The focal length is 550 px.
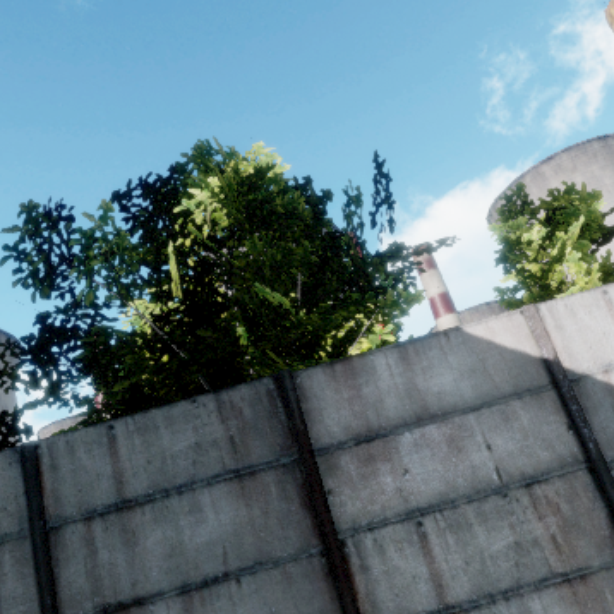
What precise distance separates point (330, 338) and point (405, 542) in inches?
205

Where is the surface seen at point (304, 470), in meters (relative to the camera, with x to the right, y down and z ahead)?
(-0.03, 1.75, 5.66)

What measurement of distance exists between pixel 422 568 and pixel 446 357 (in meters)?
2.26

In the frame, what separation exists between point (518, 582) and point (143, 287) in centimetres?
917

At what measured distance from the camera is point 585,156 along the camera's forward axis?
82494mm

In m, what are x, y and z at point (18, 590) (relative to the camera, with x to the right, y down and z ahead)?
(-2.94, 2.90, 5.30)

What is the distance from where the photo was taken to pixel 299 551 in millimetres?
5379

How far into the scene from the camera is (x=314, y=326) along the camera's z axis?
33.3 feet

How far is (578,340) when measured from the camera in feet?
20.5

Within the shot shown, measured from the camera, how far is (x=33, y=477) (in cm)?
565

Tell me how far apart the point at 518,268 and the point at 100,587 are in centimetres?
1338

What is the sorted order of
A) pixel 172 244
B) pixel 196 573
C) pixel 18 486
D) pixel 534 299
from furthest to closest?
pixel 534 299 → pixel 172 244 → pixel 18 486 → pixel 196 573

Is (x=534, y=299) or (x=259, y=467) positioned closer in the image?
(x=259, y=467)

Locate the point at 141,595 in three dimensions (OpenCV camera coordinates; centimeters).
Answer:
(-167, 292, 526)

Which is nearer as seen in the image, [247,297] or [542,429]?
[542,429]

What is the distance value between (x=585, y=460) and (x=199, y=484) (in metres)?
4.08

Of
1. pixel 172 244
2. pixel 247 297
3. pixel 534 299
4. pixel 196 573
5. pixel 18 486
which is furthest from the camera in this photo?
pixel 534 299

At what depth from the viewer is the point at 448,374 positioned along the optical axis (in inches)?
241

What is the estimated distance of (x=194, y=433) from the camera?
19.1 ft

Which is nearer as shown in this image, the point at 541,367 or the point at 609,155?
the point at 541,367

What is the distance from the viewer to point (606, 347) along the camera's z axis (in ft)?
20.4

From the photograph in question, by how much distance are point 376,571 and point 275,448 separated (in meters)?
1.61

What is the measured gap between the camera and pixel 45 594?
5.24 m
